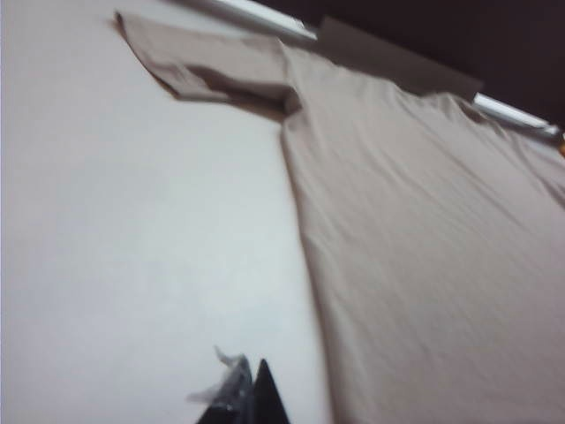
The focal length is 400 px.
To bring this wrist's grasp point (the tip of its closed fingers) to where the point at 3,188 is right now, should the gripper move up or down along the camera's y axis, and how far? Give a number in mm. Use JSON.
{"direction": "up", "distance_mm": 53}

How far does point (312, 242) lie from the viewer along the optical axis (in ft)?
1.045

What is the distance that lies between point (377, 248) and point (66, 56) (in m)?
0.341

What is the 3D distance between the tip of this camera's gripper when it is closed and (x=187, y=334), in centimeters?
13.9

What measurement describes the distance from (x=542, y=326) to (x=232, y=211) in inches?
11.33

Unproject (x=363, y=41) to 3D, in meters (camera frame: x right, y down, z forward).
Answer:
(0.132, -0.308, 0.724)

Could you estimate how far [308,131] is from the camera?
0.452 m

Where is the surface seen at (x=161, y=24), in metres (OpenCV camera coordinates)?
(-0.166, -0.243, 0.519)

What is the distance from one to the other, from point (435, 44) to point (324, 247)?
62.3cm

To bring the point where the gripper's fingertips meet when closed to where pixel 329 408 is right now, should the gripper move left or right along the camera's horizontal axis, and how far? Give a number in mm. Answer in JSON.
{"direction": "right", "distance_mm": 31}

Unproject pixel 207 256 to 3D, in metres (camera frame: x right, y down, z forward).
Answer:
(-0.056, 0.029, 0.268)

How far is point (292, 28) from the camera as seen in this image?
74.5cm

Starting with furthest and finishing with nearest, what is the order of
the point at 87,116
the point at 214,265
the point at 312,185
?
1. the point at 312,185
2. the point at 87,116
3. the point at 214,265

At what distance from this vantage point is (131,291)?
0.228 meters

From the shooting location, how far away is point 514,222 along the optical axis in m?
0.487

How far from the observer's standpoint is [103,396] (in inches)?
7.26

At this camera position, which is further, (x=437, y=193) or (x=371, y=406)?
(x=437, y=193)

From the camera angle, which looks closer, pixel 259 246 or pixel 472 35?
pixel 259 246

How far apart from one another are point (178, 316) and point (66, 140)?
166mm

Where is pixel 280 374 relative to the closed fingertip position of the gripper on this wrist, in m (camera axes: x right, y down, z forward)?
(0.004, 0.053, 0.131)

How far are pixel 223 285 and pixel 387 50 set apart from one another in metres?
0.634

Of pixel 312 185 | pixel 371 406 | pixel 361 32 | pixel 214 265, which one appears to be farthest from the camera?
pixel 361 32

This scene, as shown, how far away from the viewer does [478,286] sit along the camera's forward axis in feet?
1.183

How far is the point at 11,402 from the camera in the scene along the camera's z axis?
16.8cm

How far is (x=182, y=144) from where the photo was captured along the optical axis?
0.350 m

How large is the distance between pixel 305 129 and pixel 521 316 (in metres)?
0.281
